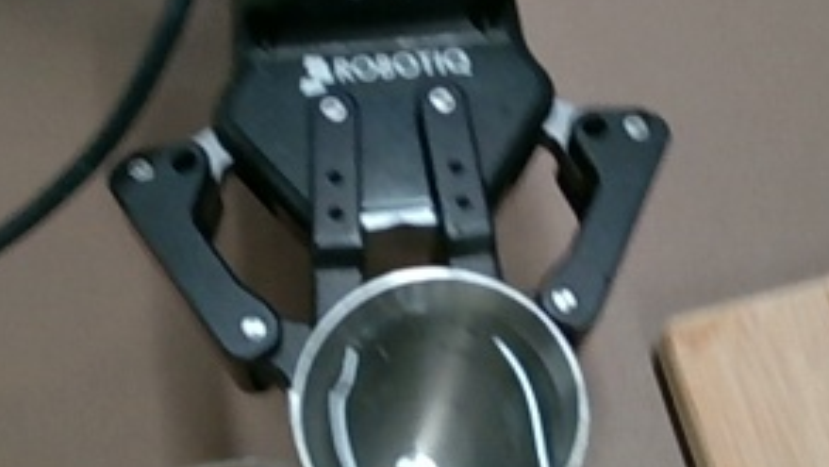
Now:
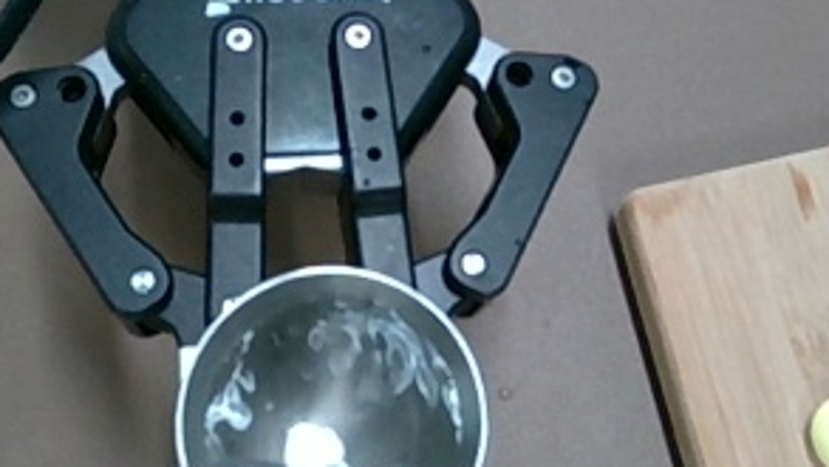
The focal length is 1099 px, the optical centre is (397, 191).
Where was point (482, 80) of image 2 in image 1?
moved
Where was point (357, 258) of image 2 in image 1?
moved
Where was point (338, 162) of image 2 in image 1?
moved
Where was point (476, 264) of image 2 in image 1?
moved
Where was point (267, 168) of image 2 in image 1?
moved
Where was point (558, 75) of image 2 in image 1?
moved
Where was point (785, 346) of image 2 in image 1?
out of view
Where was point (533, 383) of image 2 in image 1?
out of view
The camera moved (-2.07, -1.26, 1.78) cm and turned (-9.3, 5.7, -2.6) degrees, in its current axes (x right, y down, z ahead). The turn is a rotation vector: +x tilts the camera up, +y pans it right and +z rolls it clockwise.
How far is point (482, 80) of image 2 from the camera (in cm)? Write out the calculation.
In image 1: it moved, so can't triangulate
Estimated depth ≈ 23.0 cm
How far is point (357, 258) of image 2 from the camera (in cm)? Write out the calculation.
In image 1: it moved, so can't triangulate
Estimated depth ≈ 20.1 cm
